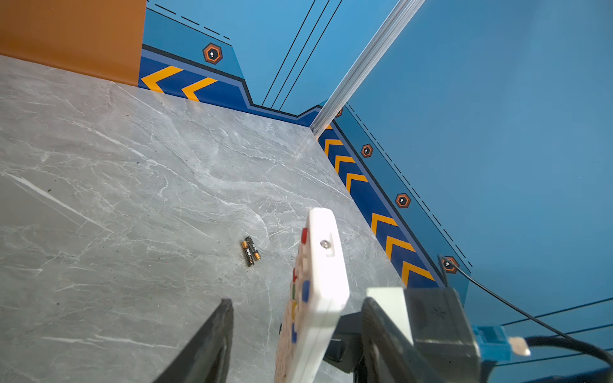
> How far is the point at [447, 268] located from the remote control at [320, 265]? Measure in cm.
66.2 centimeters.
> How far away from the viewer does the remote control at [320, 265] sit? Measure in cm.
8.9 centimeters.
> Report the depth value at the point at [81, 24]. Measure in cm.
37.6 centimeters.
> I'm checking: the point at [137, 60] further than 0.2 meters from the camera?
Yes.
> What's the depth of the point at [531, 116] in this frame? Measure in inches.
18.3 inches.
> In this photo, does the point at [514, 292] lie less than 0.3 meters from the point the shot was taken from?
No.
